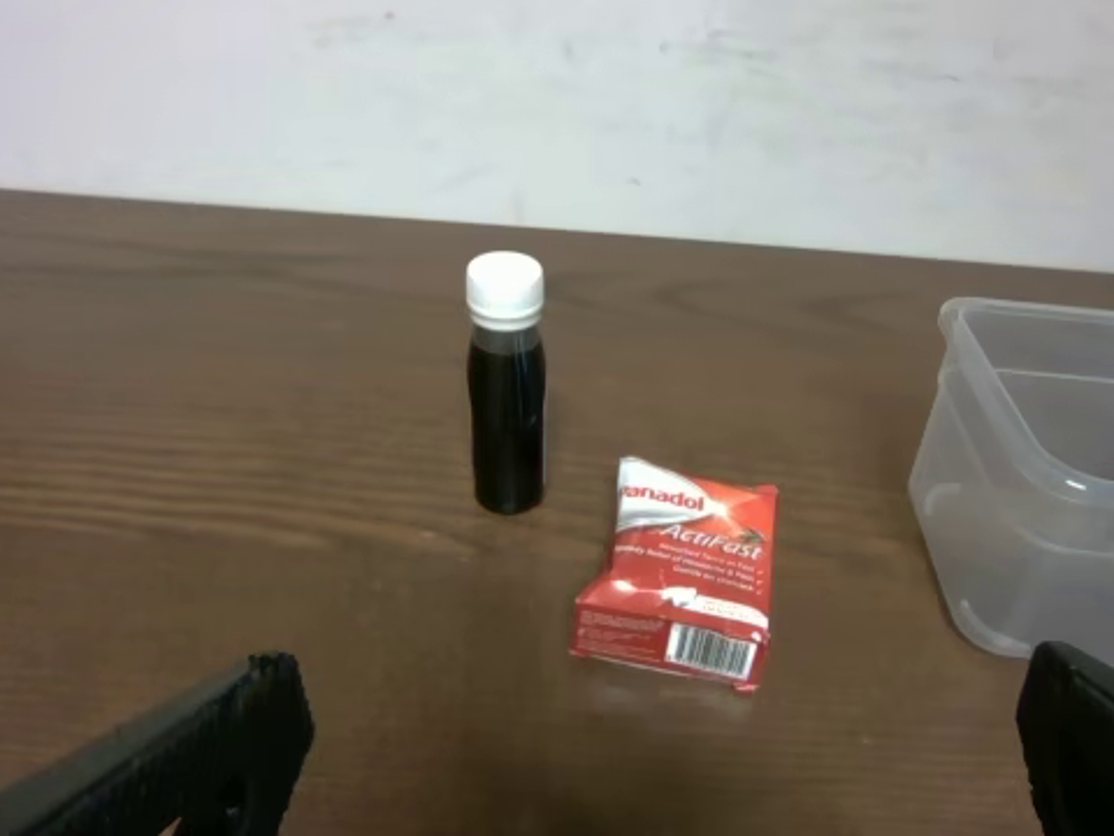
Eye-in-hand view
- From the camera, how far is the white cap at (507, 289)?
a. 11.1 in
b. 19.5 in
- a
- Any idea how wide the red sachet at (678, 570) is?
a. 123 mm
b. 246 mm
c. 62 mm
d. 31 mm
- c
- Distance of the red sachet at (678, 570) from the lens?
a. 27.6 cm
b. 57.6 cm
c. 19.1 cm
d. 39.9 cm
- a
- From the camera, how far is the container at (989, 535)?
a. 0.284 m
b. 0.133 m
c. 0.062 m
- a
